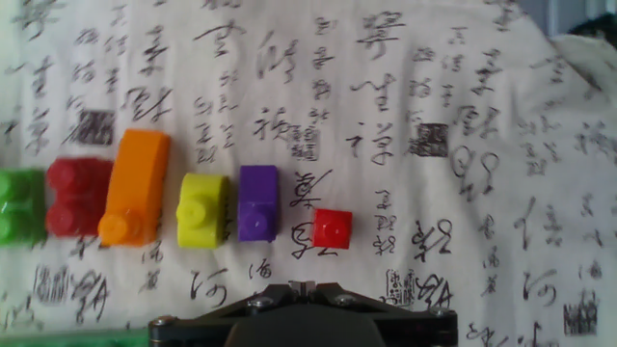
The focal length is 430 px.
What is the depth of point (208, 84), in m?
0.392
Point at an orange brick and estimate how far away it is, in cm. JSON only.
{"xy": [129, 221], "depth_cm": 33.0}
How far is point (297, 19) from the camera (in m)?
0.400
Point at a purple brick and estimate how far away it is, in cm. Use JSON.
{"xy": [257, 199], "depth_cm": 35.4}
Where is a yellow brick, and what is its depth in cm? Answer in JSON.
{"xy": [204, 191], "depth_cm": 35.0}
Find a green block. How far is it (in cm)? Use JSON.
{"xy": [22, 182], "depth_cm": 35.3}
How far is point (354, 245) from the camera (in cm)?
39.2
